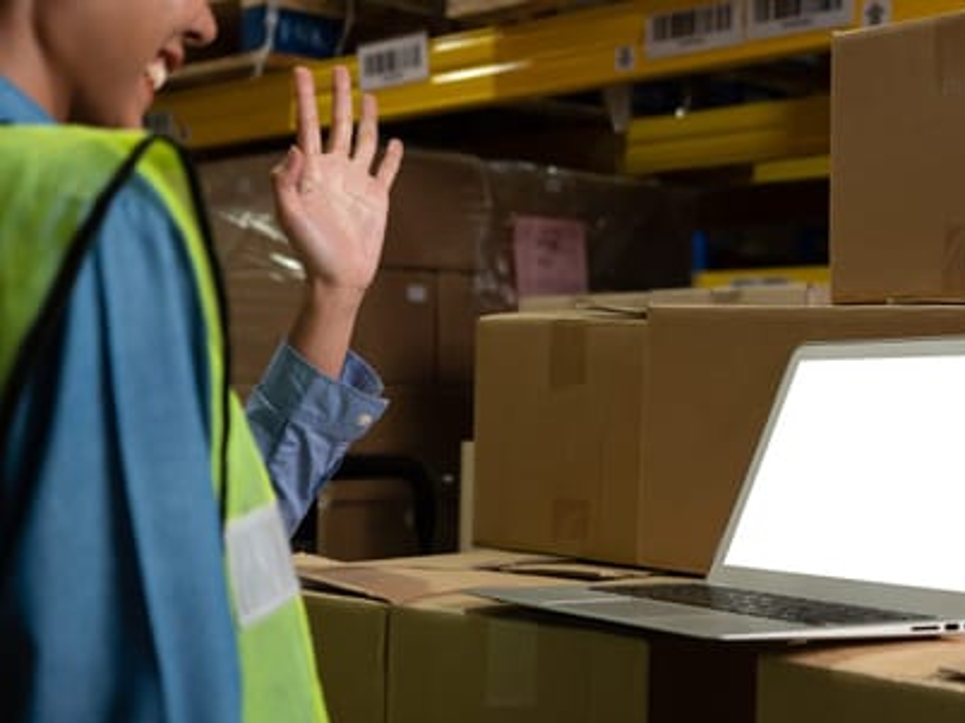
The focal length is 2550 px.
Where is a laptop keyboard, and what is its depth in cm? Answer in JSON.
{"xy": [762, 604], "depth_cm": 178.6}
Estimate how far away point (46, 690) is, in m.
1.181
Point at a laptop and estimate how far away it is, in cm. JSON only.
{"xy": [867, 496], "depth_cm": 183.6}
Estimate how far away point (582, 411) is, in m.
2.185
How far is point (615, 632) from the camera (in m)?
1.729
